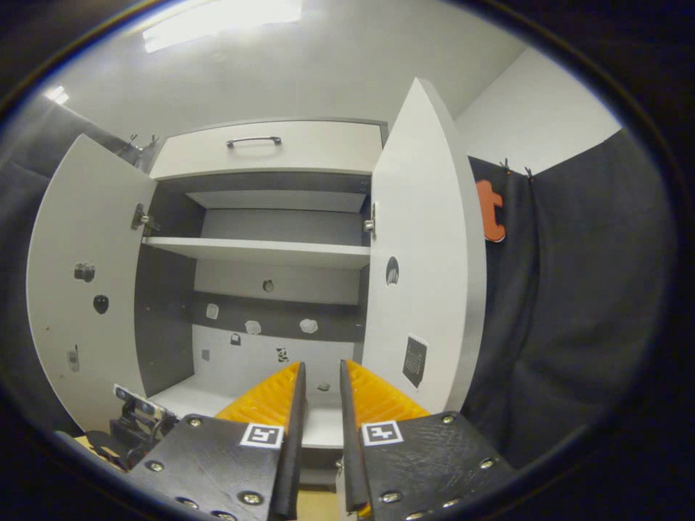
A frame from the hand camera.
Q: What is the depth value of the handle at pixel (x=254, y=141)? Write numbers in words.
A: forty centimetres
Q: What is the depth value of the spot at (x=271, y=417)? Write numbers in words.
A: seven centimetres
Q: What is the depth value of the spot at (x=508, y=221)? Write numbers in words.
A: seventy-five centimetres
